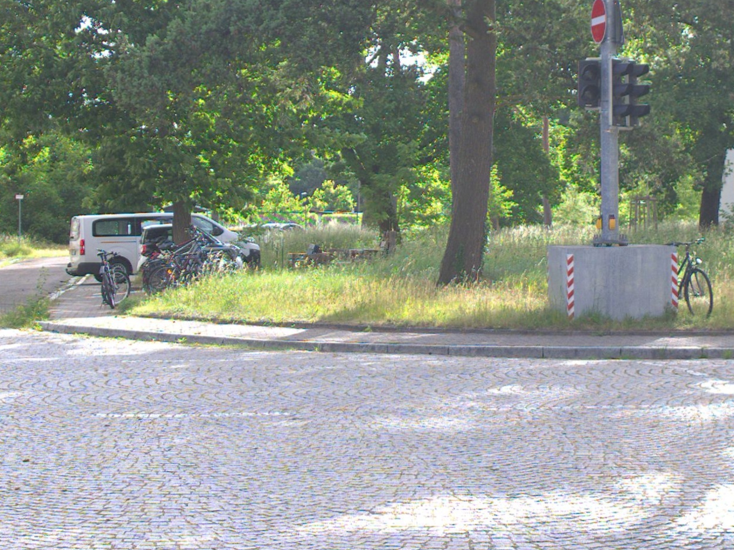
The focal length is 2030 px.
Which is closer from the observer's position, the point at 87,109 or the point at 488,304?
the point at 488,304

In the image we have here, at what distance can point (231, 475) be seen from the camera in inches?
478

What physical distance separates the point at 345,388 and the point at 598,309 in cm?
803

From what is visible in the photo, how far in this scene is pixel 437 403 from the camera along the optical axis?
16760 mm

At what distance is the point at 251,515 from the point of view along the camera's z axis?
1053 centimetres

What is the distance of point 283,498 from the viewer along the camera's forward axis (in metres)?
11.2

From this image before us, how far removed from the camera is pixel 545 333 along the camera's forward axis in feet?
83.5

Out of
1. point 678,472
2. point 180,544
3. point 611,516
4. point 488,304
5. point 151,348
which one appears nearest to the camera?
point 180,544

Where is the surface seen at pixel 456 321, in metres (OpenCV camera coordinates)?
(1.17, 0.60, 26.63)

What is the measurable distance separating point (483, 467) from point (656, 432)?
2.47 meters

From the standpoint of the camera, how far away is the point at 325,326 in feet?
90.7

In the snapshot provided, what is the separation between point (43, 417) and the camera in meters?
15.7

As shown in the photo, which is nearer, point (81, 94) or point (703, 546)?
point (703, 546)

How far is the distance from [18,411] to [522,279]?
18128mm

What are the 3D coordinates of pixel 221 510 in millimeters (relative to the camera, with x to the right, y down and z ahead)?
(-767, 1234, 10683)

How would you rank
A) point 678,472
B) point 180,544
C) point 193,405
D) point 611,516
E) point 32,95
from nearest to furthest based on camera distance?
1. point 180,544
2. point 611,516
3. point 678,472
4. point 193,405
5. point 32,95

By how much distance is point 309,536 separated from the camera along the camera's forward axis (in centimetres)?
978

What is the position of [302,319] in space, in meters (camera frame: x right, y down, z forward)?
(-0.90, 0.62, 28.19)

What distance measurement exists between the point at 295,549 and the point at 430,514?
125 centimetres

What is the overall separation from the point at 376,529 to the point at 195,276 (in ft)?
94.8

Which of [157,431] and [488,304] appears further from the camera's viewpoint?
[488,304]

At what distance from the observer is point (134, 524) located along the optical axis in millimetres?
10126

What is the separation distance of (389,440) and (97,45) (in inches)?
1186
